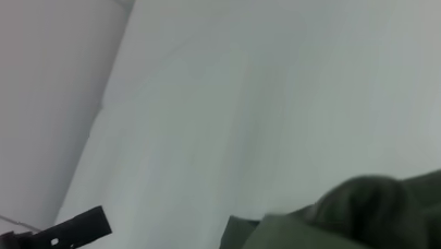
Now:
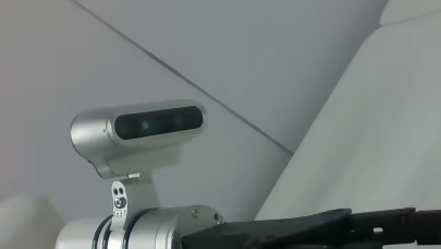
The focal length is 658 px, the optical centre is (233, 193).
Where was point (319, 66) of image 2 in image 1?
[63, 151]
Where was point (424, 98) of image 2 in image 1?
[138, 143]
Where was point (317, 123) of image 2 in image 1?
[69, 200]
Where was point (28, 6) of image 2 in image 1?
out of view
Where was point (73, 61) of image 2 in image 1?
out of view
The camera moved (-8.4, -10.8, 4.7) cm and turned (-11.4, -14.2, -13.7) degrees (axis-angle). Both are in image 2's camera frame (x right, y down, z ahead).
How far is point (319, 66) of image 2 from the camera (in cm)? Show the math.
Same point in image 1: (63, 151)
Lens distortion: small
Without the rotation = (63, 151) rotated by (11.4, 14.2, 13.7) degrees = (256, 0)
Parallax in y = 0 − 66 = -66 px
Pixels from centre = 0 − 193 = -193 px
Depth = (focal length × move down − pixels from centre × move ahead) / parallax = (658 × (-10.8) − (-193) × 4.7) / (-66) = (-7106.4 − (-907.1)) / (-66) = -6199.3 / (-66) = 93.9 cm
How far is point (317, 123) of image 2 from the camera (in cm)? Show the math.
Same point in image 1: (69, 200)
Lens distortion: small
Without the rotation = (69, 200) rotated by (11.4, 14.2, 13.7) degrees = (251, 50)
Parallax in y = 50 − 123 = -73 px
Pixels from centre = 50 − 193 = -143 px
Depth = (focal length × move down − pixels from centre × move ahead) / parallax = (658 × (-10.8) − (-143) × 4.7) / (-73) = (-7106.4 − (-672.1)) / (-73) = -6434.3 / (-73) = 88.1 cm
